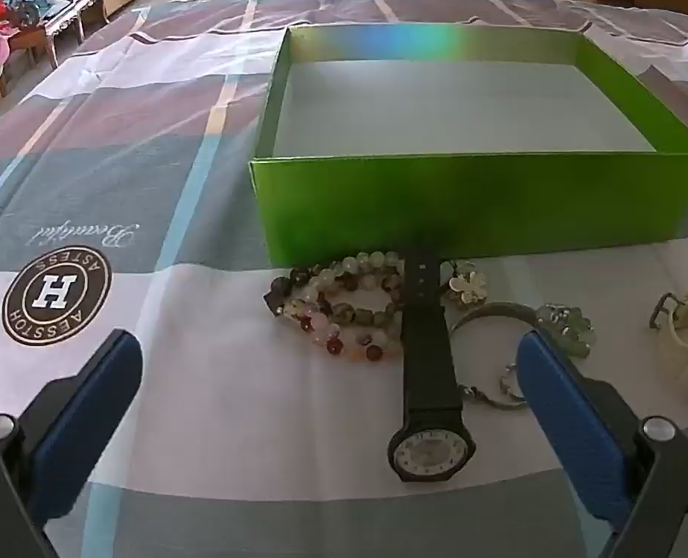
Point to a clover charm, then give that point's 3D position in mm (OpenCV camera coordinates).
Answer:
(565, 325), at (108, 26, 207)

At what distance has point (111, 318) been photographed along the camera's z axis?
236mm

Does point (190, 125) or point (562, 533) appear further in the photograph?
point (190, 125)

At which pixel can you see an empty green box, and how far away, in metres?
[483,199], 0.224 metres

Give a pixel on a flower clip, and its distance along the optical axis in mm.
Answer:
(464, 284), 233 mm

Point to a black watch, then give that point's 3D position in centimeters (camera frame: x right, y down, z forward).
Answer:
(427, 377), at (3.3, 4.0, 17.9)

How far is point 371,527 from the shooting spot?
0.17m

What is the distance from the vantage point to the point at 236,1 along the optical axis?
632 millimetres

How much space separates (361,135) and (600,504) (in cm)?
31.7

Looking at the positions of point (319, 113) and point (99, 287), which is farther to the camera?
point (319, 113)

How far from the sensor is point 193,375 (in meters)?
0.21

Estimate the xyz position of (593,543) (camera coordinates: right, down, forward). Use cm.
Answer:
(10.6, 11.9, 15.1)

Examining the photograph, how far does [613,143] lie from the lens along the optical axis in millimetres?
312

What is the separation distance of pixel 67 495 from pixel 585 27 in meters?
0.74

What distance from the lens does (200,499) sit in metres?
0.17

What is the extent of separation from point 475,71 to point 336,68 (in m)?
0.12

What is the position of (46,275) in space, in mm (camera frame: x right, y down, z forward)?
(-193, 5, 255)

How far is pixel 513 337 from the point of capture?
0.740ft

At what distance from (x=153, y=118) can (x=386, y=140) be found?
22.1cm

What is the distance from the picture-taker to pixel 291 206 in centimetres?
22.5

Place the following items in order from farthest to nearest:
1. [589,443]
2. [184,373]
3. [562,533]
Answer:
[184,373]
[562,533]
[589,443]
